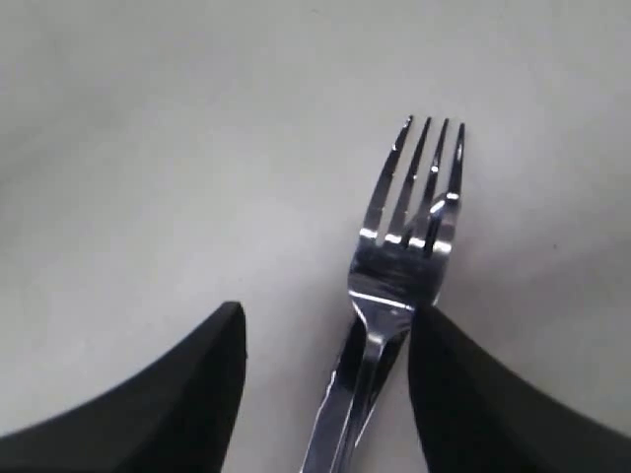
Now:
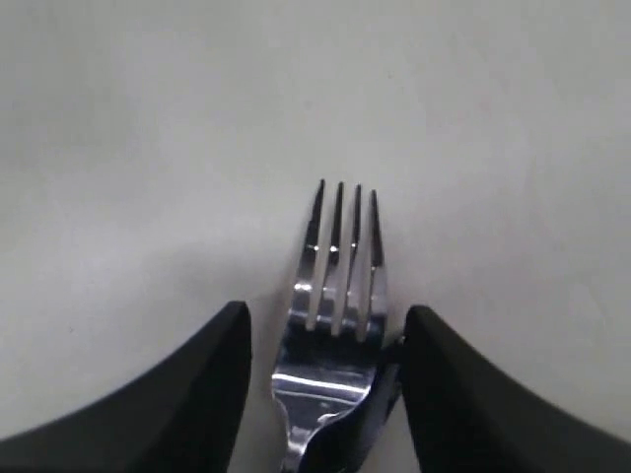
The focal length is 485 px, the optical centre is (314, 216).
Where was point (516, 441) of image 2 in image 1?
on the gripper
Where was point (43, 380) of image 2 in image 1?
[157, 276]
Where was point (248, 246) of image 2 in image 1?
[285, 150]
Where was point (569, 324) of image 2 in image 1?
[629, 162]
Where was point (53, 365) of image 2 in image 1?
[161, 264]
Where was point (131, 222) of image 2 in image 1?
[193, 149]
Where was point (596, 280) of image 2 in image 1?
out of view
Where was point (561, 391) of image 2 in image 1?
[627, 232]
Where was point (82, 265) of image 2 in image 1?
[166, 189]
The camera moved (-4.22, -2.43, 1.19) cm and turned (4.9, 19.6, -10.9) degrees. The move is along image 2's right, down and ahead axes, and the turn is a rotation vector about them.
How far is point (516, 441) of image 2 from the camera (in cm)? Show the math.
In image 1: it moves with the camera, so can't triangulate
Depth ≈ 6.2 cm
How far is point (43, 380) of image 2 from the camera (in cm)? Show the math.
In image 1: (157, 276)
Lens distortion: small
Without the rotation = (157, 276) rotated by (-4.9, -19.6, 10.9) degrees = (-78, 280)
Shift in x = -78 - 43 = -121 px
Pixels from centre = -78 - 314 = -392 px
Depth = (focal length * move right - pixels from centre * move ahead) / shift = (485 * (-4.22) - (-392) * 1.19) / (-121) = (-2046.7 - (-466.48)) / (-121) = -1580.22 / (-121) = 13.1 cm
